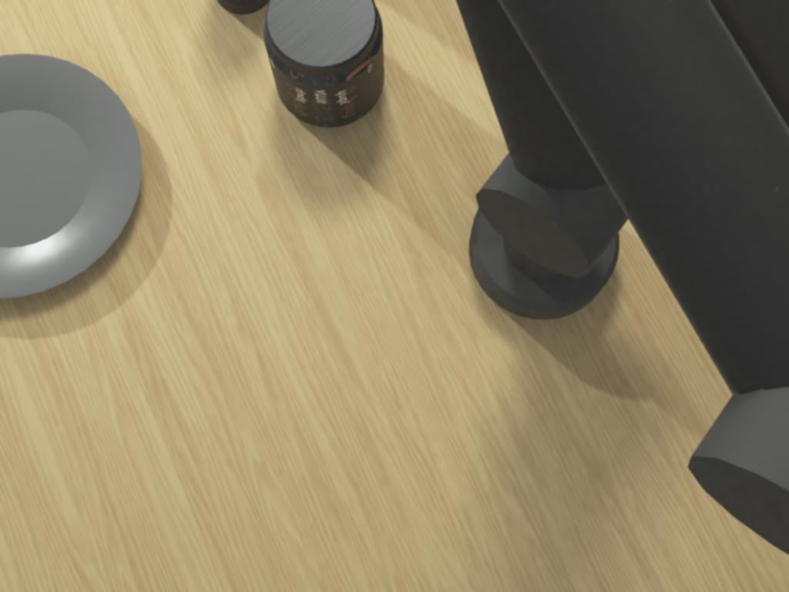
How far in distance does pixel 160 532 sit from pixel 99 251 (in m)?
0.217

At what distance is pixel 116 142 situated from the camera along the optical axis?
795 mm

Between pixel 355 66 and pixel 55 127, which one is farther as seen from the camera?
pixel 55 127

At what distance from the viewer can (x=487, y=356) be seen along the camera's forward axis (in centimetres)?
76.2

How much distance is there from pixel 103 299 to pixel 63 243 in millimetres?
54

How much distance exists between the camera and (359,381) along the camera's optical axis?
2.488ft

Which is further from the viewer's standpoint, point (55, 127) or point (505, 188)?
point (55, 127)

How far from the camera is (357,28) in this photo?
0.722 meters

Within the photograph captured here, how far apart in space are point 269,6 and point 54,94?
0.678 feet

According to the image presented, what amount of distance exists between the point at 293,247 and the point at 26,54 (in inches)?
10.67

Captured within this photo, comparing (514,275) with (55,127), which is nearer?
(514,275)

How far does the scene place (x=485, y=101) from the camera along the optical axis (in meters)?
0.815

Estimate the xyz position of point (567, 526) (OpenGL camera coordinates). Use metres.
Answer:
(0.126, -0.169, -0.730)

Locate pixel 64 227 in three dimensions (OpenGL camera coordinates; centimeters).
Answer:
(-25.9, 5.4, -78.6)

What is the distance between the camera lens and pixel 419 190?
2.613 ft

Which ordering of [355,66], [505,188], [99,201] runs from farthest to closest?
[99,201] > [355,66] > [505,188]

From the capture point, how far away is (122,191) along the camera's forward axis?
783 millimetres

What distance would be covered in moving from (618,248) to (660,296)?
0.057 metres

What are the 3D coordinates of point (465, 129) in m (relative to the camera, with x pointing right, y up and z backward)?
(0.057, 0.135, -0.809)

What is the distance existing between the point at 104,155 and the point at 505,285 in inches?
13.17

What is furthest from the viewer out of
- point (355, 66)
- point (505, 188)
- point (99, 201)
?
point (99, 201)

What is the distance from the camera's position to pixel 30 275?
0.767m

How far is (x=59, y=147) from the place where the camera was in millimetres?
803
